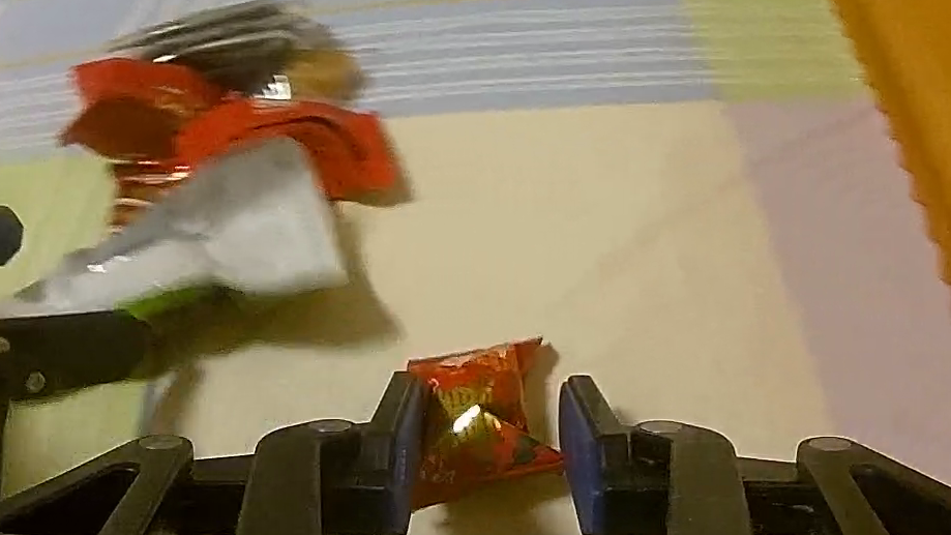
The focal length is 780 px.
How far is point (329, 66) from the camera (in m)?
0.27
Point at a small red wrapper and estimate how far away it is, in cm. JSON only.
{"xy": [479, 438], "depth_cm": 14.1}
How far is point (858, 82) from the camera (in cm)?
25.1
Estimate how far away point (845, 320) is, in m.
0.18
